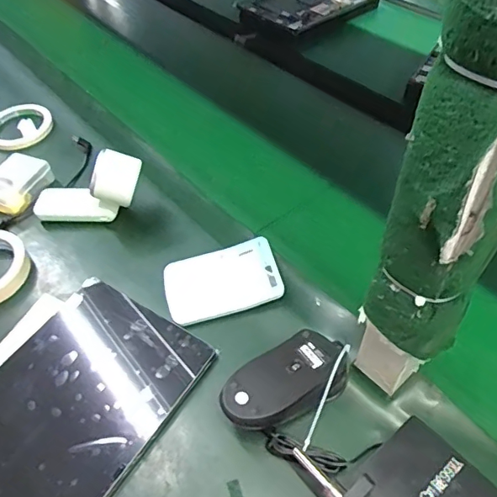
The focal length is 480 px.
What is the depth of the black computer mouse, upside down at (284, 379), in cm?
41.4
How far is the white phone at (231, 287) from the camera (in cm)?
49.7
